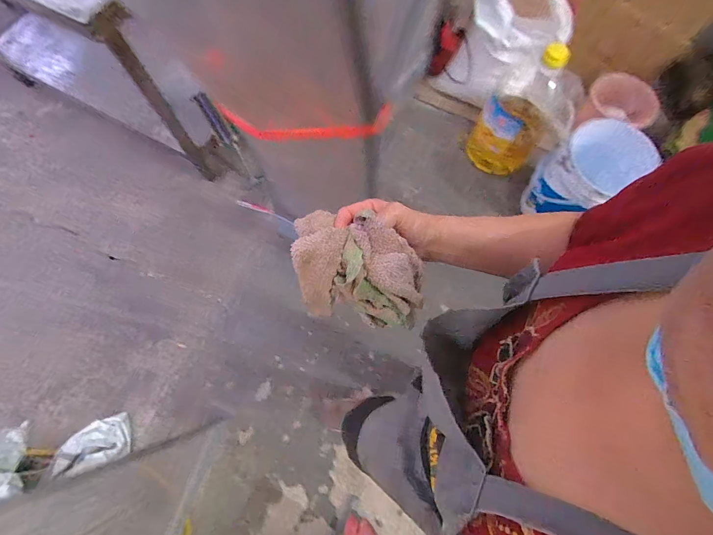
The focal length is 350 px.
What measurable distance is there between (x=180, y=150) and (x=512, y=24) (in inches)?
50.70

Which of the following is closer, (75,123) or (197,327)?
(197,327)

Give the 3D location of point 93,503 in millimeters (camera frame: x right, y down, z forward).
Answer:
(-742, 667, 984)

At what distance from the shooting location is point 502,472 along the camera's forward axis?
21.7 centimetres

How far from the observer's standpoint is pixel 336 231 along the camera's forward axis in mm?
353

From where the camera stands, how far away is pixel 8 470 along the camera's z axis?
0.917 meters

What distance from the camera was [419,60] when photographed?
141.3 cm

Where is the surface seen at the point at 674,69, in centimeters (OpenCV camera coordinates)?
(132.1, -81.8, 144.4)

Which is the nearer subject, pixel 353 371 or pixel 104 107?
pixel 353 371

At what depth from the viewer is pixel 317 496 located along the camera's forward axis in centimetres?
112.0

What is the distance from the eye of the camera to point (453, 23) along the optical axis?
4.455 ft

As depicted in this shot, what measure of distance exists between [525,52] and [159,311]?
166.2 centimetres

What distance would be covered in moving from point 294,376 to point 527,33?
1451 mm

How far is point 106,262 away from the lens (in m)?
1.377

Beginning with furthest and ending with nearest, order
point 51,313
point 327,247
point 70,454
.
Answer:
point 51,313
point 70,454
point 327,247

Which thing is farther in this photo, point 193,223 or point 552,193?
point 193,223

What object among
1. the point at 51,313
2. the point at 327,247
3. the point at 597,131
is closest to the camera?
the point at 327,247

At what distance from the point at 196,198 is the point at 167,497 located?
1.055 meters

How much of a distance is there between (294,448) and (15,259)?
4.312 feet

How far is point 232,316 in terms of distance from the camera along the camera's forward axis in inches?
51.09

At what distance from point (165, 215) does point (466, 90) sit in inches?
54.16

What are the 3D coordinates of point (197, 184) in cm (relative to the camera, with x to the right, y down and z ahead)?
(-65.2, -34.1, 142.7)

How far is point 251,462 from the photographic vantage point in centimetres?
115.2
